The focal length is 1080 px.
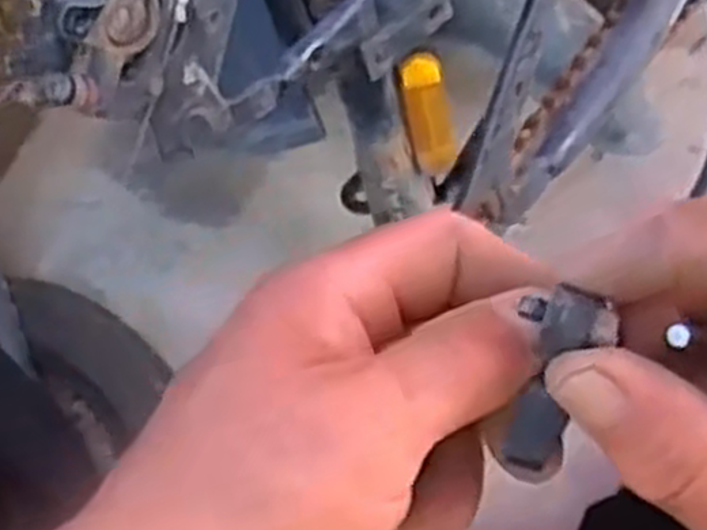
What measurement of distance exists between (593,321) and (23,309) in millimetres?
602

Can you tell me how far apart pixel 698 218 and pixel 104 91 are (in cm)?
22.9

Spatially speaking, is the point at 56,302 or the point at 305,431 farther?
the point at 56,302

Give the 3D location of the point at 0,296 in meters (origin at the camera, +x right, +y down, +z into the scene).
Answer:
(-0.246, 0.022, 0.741)

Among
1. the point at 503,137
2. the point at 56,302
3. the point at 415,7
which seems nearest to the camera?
the point at 503,137

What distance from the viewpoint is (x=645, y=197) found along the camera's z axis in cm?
88.2

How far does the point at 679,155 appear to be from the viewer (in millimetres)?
888

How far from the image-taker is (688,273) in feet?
0.739

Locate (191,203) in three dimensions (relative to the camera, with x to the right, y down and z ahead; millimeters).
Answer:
(-127, -48, 839)

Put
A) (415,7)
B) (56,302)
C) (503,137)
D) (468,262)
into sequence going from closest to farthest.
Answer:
(468,262), (503,137), (415,7), (56,302)

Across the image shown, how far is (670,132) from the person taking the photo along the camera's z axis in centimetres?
90.2

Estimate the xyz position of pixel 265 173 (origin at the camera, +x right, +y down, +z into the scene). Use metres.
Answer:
(-0.069, -0.071, 0.846)

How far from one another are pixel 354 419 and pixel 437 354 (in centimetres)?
2.6

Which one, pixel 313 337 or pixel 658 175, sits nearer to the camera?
pixel 313 337

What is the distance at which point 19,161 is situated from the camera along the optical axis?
2.890 feet

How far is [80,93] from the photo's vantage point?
0.377 metres

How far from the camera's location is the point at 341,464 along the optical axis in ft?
0.722

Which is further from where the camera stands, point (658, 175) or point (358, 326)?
point (658, 175)

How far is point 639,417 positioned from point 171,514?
3.87 inches

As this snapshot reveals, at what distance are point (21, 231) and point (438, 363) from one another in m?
0.673

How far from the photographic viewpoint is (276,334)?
0.241 metres

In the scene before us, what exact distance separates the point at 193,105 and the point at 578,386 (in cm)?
24.9

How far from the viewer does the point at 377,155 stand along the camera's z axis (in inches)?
24.61
